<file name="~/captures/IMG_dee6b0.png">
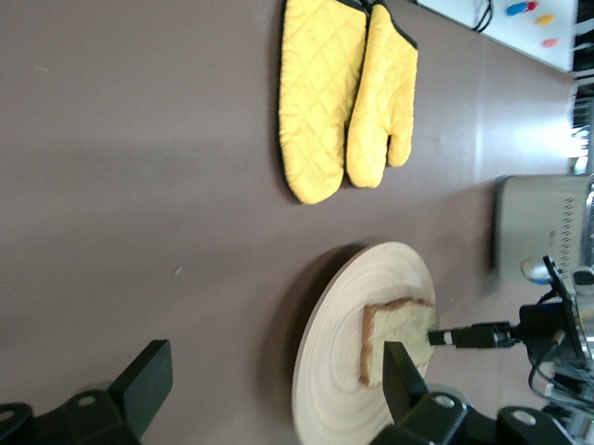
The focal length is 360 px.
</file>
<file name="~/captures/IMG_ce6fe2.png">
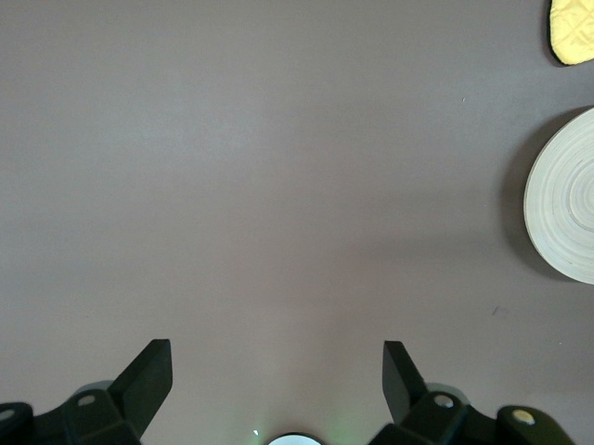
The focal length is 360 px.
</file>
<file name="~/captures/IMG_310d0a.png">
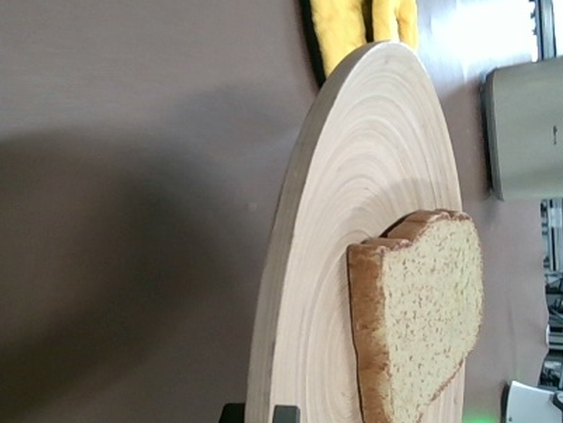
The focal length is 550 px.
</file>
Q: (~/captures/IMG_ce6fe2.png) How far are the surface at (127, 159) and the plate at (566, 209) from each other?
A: I get 29.4 inches.
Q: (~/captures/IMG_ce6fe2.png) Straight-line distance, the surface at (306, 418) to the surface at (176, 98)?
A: Straight line: 25.2 inches.
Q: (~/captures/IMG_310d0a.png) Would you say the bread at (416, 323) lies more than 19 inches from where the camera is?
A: No.
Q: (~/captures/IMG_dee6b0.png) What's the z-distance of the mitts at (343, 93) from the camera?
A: It's 16.6 inches away.
